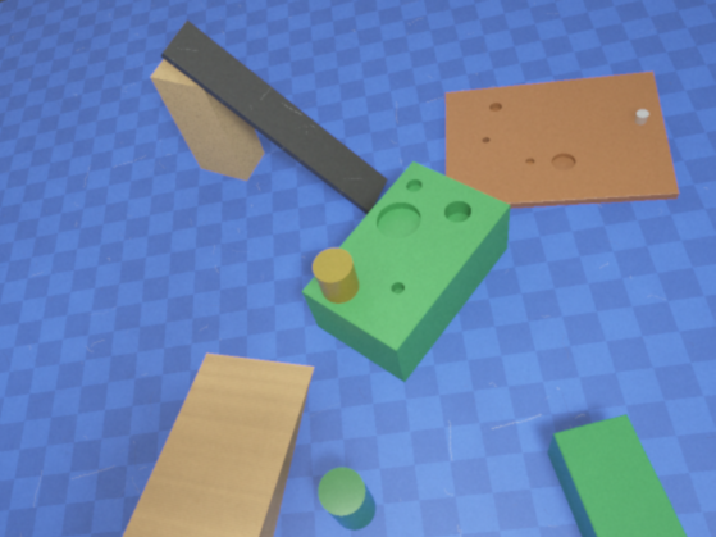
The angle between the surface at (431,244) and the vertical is 90 deg.
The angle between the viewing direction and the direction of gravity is 33 deg.
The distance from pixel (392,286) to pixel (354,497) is 17 centimetres.
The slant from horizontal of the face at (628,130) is 0 deg.
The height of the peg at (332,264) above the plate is 3 centimetres.
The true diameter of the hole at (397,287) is 1 centimetre.
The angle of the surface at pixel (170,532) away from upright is 77 deg.
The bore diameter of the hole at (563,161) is 2 centimetres.
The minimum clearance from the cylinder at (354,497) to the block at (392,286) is 10 centimetres.
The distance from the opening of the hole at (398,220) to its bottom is 1 centimetre.
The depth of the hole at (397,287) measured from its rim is 1 centimetre.
